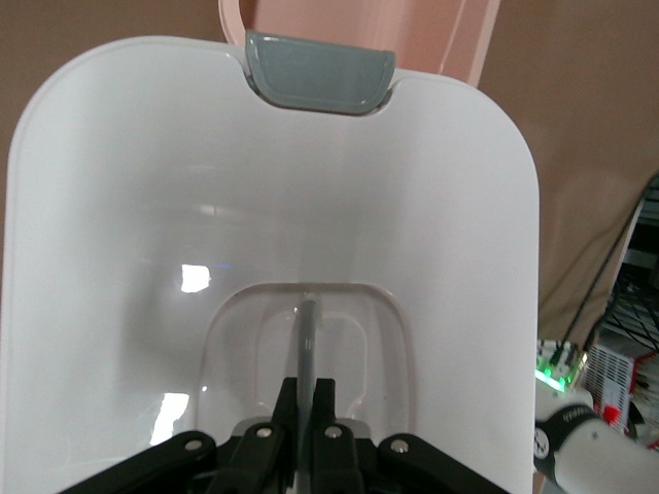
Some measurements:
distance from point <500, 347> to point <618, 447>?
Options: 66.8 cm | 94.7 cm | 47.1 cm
47.1 cm
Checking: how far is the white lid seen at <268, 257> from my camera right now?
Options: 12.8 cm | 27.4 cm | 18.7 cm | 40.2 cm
18.7 cm
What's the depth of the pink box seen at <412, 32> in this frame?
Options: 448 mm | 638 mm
448 mm
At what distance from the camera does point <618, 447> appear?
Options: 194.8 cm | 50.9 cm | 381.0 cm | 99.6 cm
50.9 cm
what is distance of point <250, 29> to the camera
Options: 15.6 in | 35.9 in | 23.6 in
15.6 in
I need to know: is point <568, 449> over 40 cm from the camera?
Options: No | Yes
Yes
